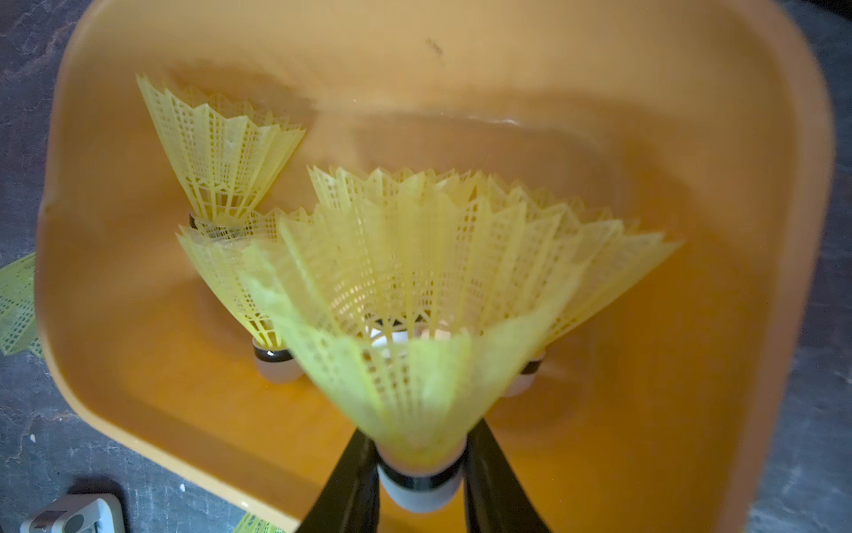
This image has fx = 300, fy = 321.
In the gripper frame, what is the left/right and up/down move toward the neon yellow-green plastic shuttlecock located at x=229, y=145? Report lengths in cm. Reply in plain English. The sideways and vertical offset from the gripper's axis to the neon yellow-green plastic shuttlecock located at x=229, y=145 is 8 cm left and 7 cm up.
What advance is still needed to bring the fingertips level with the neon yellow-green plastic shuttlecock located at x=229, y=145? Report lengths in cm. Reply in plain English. To be level with the neon yellow-green plastic shuttlecock located at x=229, y=145, the gripper must still advance 7 cm.
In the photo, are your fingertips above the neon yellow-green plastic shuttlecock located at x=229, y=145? No.
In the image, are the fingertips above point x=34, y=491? Yes.
